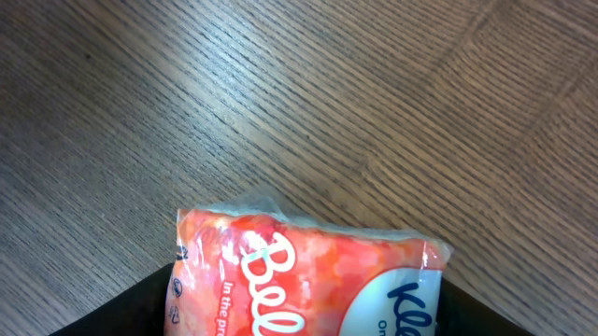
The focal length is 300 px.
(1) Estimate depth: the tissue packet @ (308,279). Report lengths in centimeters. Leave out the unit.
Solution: 6.9
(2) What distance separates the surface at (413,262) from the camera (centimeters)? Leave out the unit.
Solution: 7.2
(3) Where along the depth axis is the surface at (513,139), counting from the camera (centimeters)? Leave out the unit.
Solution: 10.4
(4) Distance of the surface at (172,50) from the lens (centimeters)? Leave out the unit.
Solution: 11.9
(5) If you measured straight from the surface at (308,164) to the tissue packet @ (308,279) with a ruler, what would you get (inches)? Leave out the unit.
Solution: 1.9
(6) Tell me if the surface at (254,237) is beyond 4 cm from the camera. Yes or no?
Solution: Yes
